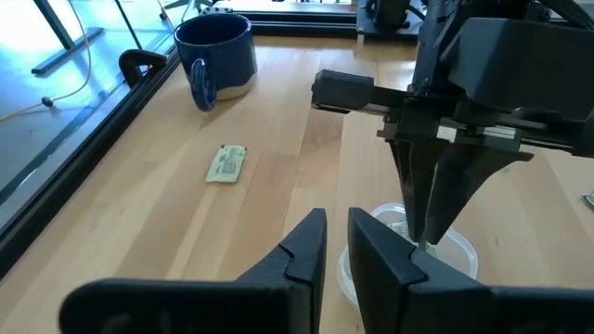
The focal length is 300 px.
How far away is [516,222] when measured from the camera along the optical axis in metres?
0.29

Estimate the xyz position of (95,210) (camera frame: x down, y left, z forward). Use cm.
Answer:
(4.2, 21.7, 31.5)

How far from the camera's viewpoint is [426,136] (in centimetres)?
17.4

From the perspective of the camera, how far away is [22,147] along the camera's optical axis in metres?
1.79

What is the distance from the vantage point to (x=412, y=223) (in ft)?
0.66

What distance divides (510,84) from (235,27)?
41.2 centimetres

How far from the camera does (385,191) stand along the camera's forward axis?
1.061 feet

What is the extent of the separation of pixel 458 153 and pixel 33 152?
2.30 meters

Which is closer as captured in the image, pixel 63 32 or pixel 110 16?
pixel 63 32

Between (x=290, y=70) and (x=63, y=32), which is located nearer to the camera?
(x=290, y=70)

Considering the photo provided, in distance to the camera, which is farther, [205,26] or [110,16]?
[110,16]

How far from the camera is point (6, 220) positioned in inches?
11.31

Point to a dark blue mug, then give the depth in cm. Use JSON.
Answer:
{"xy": [215, 50], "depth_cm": 38.3}

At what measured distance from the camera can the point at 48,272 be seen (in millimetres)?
268

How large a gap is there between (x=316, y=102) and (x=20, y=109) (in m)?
2.75

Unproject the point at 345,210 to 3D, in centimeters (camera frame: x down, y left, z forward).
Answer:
(4.1, -4.7, 30.8)

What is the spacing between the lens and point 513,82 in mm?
117

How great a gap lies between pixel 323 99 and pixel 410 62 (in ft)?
1.34
